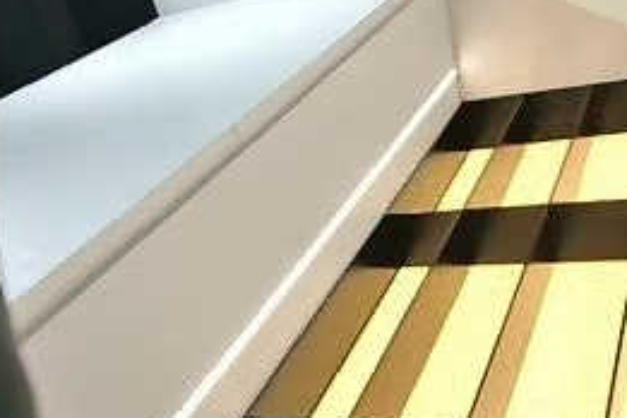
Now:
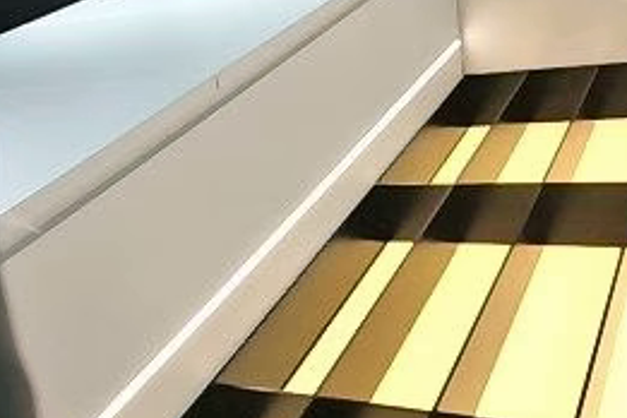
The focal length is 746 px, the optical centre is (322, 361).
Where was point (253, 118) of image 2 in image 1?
[267, 162]
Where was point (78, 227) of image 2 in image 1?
[113, 279]
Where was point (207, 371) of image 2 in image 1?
[239, 406]
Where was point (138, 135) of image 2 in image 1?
[163, 188]
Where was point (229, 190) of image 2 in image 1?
[249, 232]
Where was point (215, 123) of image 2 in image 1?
[232, 170]
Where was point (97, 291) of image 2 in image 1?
[133, 339]
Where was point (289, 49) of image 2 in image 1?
[296, 93]
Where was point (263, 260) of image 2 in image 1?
[283, 296]
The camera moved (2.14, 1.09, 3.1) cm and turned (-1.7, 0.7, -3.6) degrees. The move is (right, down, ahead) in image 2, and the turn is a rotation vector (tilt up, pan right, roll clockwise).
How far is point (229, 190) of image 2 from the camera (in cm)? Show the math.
Match in image 1: (249, 232)
Lens distortion: small
With the camera's turn undone = (249, 232) rotated by (1.7, -0.7, 3.6) degrees = (248, 204)
Parallax in x = 248 - 229 = 19 px
Pixels from centre = 248 - 322 = -74 px
Depth = (focal length * move right - pixels from centre * move ahead) / parallax = (746 * 2.14 - (-74) * 3.1) / 19 = (1596.44 - (-229.4)) / 19 = 1825.84 / 19 = 96.1 cm
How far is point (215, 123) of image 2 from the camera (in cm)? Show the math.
Match in image 1: (232, 170)
Lens distortion: small
With the camera's turn undone = (232, 170) rotated by (1.7, -0.7, 3.6) degrees = (235, 140)
Parallax in x = 235 - 215 = 20 px
Pixels from centre = 235 - 322 = -87 px
Depth = (focal length * move right - pixels from centre * move ahead) / parallax = (746 * 2.14 - (-87) * 3.1) / 20 = (1596.44 - (-269.7)) / 20 = 1866.14 / 20 = 93.3 cm
